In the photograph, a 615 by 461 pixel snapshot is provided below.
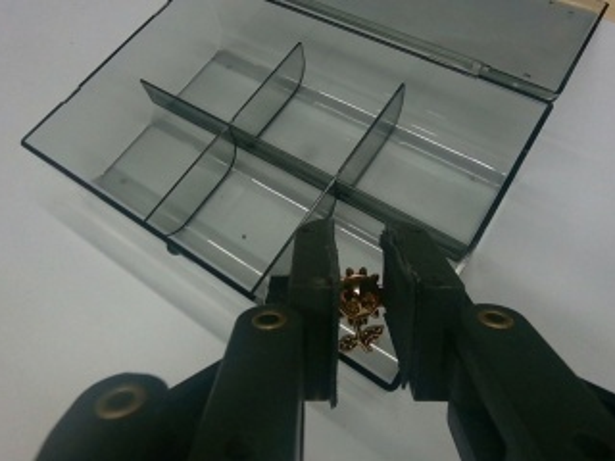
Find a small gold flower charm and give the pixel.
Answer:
[358,306]

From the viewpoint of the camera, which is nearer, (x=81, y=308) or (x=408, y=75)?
(x=81, y=308)

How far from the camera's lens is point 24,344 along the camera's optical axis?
190 mm

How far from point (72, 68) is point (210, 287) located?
18.0 centimetres

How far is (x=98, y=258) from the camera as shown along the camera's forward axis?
0.203m

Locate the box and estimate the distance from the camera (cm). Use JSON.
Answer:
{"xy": [454, 164], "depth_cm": 19.3}

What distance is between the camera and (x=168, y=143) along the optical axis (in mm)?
224

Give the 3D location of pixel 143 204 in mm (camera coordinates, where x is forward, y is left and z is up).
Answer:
(211, 82, 13)

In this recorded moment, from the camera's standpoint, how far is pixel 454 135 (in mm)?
199

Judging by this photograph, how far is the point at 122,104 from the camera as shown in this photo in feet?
0.692

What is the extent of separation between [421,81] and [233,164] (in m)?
0.106

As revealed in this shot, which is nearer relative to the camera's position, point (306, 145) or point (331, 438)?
point (331, 438)

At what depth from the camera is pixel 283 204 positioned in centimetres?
19.9

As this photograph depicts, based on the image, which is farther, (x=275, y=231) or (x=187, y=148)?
(x=187, y=148)

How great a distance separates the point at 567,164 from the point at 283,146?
0.135 m

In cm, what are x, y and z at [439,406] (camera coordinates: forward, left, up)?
(15.5, -4.9, -6.6)

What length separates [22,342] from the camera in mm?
191

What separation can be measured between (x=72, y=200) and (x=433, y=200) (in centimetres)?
18.2

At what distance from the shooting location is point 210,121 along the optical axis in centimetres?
20.6
